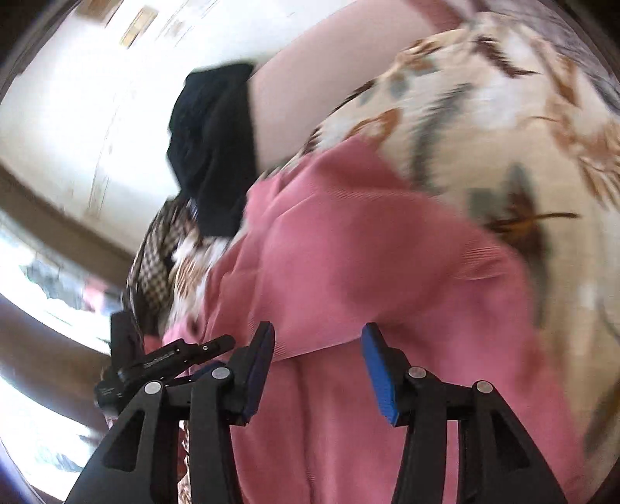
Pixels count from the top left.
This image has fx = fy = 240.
Operator: Going by depth from the camera, is pixel 236,399 the nearer one relative to pixel 266,152?
Robot: Yes
Operator: Depth ordering question: pixel 419,84 in front of pixel 257,77 relative to the camera?
Robot: Yes
Operator: Give me the range from the camera to pixel 182,227. [millimetres] Answer in a sentence.
Robot: Along the camera's viewing axis, pixel 182,227 is 631 mm out.
Operator: So how far away from us is pixel 112,309 in this picture (millimetres)? Answer in a sentence.
Robot: In camera coordinates, pixel 112,309 has a depth of 869 mm.
Operator: does pixel 260,74 sit further than 220 mm away from the lens
Robot: Yes
Operator: Length of the straight line joining pixel 266,152 and pixel 257,77 (millimetres)? Answer in a sentence.
Robot: The direct distance between pixel 266,152 and pixel 257,77 works out to 196 mm.
Operator: Straight-line distance, pixel 236,399 to pixel 112,309 (millimetres)? Answer in a sentence.
Robot: Going straight from pixel 236,399 to pixel 112,309 covers 1289 mm.
